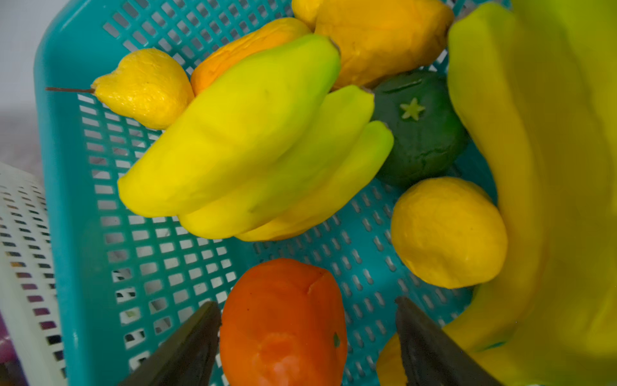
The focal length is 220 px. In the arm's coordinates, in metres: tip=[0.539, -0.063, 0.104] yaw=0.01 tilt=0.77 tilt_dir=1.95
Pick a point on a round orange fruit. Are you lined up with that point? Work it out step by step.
Round orange fruit: pixel (283, 317)
Spot straight below the gripper: (309, 304)
Gap right in the image ~ -0.010 m
Gap up in the image ~ -0.004 m
Image right, in the arm's axes = (cos(yaw), sin(yaw)) = (cos(0.01), sin(0.01)) = (1.000, 0.010)
Image up, in the arm's axes = (-sin(yaw), cos(yaw)) = (-0.010, 1.000)
Move = gap right * image right + gap up * image up = -0.010 * (1.000, 0.010) + (-0.004) * (-0.010, 1.000) = (-0.010, -0.004) m
New position = tip + move = (0.539, -0.063) + (-0.010, -0.004) = (0.529, -0.067) m
Distance to move = sqrt((-0.010)**2 + (-0.004)**2) = 0.011 m
Lined up (within 0.02 m)? 0.011 < 0.02, so yes
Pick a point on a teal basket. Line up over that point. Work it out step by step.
Teal basket: pixel (66, 168)
Spot straight below the gripper: (309, 304)
Gap right in the image ~ -0.128 m
Gap up in the image ~ 0.066 m
Image right, in the arm's axes = (cos(yaw), sin(yaw)) = (cos(0.01), sin(0.01)) = (1.000, 0.010)
Image up, in the arm's axes = (-sin(yaw), cos(yaw)) = (-0.010, 1.000)
Move = gap right * image right + gap up * image up = -0.128 * (1.000, 0.010) + 0.066 * (-0.010, 1.000) = (-0.129, 0.065) m
New position = tip + move = (0.539, -0.063) + (-0.129, 0.065) = (0.410, 0.002) m
Distance to move = sqrt((-0.129)**2 + 0.065**2) = 0.144 m
Lined up already (within 0.02 m)? 0.144 >= 0.02, so no
